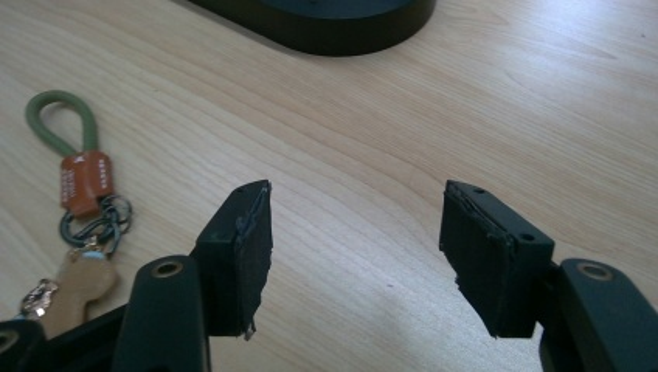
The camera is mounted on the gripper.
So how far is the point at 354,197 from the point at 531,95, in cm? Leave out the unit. 13.4
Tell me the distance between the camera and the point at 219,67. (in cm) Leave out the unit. 23.5
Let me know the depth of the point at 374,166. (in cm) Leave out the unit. 19.2
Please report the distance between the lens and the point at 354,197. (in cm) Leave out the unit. 18.3
